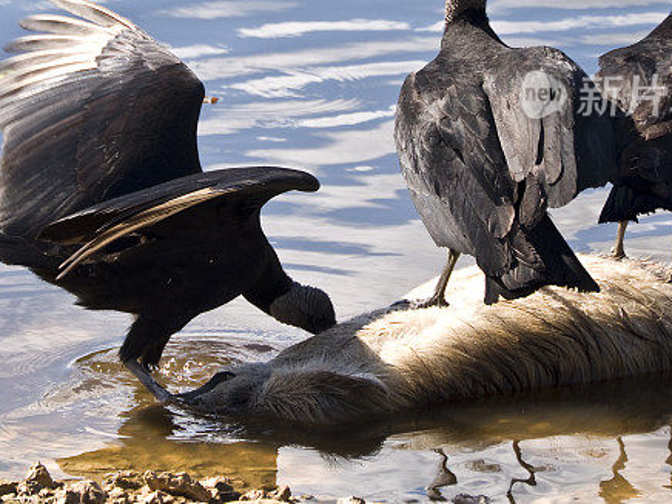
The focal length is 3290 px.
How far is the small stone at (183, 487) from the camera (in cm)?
1064.1
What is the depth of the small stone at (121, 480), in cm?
1078.1
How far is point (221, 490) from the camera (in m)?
10.75
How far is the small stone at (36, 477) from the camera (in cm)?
1065.6
